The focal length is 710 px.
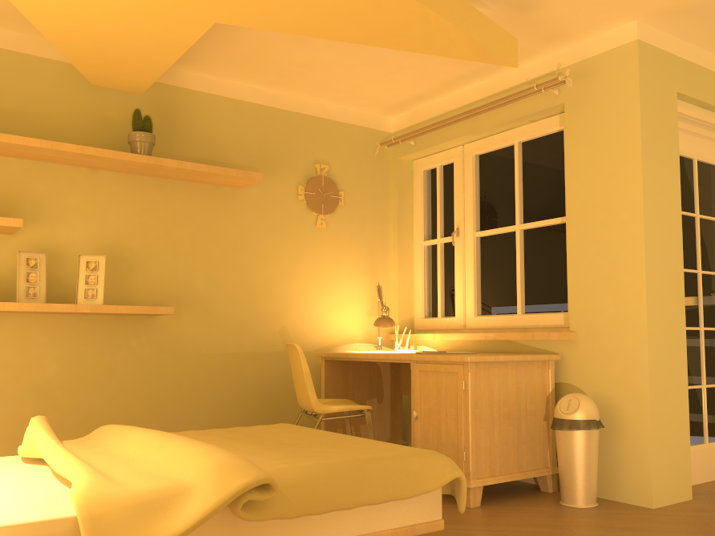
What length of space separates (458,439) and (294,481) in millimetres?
1610

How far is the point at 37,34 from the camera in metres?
3.80

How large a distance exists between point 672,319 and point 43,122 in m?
3.41

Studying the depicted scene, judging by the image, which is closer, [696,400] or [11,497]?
[11,497]

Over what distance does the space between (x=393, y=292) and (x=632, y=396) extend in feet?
6.57

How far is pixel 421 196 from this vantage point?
16.6ft

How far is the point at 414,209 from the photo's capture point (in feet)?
16.9

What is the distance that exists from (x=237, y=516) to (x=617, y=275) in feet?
8.06

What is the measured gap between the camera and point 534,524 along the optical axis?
120 inches

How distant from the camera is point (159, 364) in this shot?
4058 millimetres

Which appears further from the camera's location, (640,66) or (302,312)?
(302,312)

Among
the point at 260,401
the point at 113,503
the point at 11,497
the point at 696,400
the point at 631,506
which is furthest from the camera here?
the point at 260,401

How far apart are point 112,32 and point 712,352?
3.64 meters

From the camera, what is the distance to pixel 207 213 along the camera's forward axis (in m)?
4.30

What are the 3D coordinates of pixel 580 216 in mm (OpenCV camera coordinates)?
(1189, -273, 3766)

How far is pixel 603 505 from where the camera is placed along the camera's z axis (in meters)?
3.40

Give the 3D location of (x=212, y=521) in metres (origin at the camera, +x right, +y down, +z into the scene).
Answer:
(-0.39, 0.67, 1.88)

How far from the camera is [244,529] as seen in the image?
1931 millimetres

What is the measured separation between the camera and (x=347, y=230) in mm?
4880

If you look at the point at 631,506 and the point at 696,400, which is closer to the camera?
the point at 631,506

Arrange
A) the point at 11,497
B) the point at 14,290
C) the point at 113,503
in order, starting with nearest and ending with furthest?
the point at 113,503
the point at 11,497
the point at 14,290

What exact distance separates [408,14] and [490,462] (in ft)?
6.98

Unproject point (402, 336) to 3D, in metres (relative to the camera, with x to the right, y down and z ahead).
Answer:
(0.30, 0.45, 4.70)
